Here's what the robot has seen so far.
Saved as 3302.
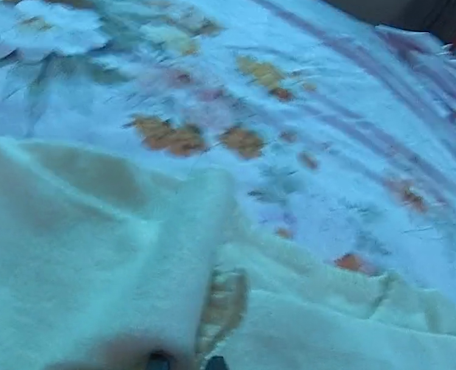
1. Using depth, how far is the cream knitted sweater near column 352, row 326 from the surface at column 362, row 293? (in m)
About 0.040 meters.
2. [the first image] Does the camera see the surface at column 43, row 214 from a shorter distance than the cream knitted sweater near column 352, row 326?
Yes.
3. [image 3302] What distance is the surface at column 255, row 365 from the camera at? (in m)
About 0.212 meters.
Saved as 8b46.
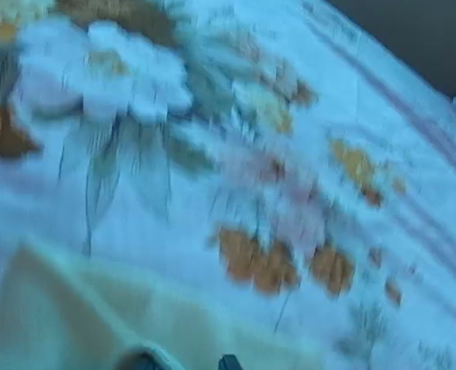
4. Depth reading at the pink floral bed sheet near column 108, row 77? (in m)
About 0.306 meters.
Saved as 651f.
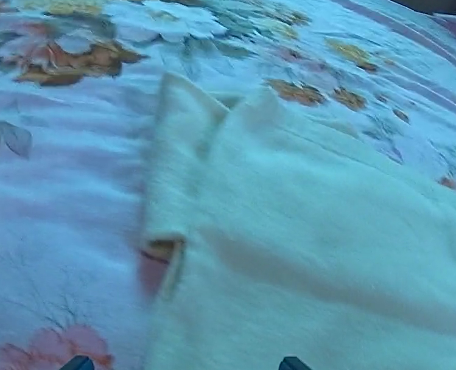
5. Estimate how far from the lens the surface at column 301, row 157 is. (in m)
About 0.318 meters.
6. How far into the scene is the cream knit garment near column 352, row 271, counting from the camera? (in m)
About 0.254 meters.
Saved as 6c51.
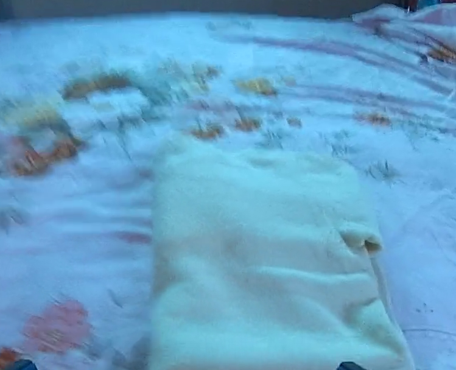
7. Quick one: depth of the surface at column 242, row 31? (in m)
About 1.063 meters.
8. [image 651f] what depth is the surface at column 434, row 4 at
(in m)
About 1.629 meters.
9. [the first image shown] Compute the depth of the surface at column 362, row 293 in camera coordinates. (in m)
About 0.306 meters.
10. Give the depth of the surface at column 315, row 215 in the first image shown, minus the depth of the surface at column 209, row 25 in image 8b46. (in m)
-0.115 meters.
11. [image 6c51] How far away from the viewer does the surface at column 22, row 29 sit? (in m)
About 1.171 meters.
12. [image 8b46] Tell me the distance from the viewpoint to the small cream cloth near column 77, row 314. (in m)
About 0.153 meters.
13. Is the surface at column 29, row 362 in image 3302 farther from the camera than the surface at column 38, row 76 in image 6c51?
No.
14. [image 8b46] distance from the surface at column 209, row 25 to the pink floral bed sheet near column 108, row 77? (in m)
About 0.190 meters.
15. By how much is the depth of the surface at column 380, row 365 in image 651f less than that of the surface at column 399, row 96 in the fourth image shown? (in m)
0.522 meters.
